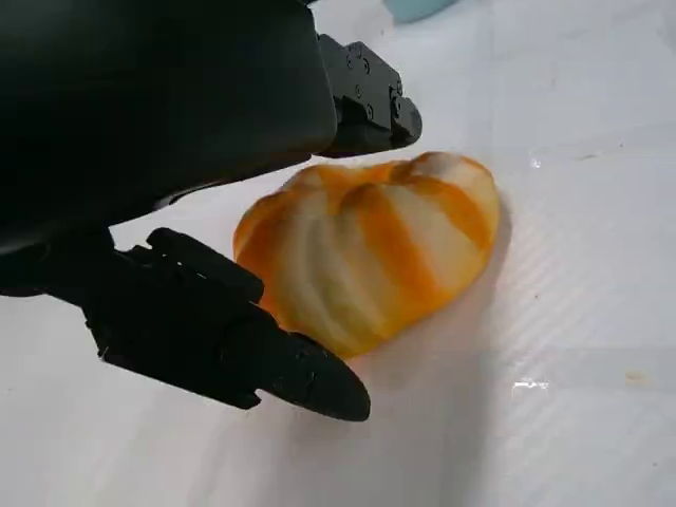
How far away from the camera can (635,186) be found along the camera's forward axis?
14.7 centimetres

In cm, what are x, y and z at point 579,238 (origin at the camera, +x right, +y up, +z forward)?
(8.2, 0.6, 14.4)

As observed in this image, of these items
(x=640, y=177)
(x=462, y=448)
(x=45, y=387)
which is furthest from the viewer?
(x=45, y=387)

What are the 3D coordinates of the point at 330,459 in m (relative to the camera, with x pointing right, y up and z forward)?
(-0.004, -0.067, 0.136)

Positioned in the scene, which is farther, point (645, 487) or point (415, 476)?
point (415, 476)

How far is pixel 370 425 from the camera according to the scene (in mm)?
137

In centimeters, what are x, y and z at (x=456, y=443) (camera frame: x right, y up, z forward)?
(3.3, -5.5, 12.0)

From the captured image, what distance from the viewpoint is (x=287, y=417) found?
15.4 centimetres

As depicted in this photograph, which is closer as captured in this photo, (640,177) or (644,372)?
(644,372)

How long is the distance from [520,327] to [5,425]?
29.0 cm

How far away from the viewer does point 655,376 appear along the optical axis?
0.108m

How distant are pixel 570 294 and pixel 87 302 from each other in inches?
5.24

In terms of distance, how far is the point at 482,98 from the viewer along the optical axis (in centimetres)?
22.7

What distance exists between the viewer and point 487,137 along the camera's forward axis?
0.666ft

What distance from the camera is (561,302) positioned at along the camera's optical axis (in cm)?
13.3

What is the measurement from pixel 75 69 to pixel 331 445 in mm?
126

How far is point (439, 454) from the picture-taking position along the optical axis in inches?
4.75

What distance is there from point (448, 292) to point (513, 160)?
0.080 meters

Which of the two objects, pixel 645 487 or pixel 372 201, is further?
pixel 372 201

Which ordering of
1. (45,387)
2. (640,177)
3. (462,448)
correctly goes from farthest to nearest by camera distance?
(45,387) > (640,177) > (462,448)

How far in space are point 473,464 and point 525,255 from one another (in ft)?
0.245

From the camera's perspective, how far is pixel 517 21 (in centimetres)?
26.3

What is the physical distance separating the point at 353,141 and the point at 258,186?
0.568 ft
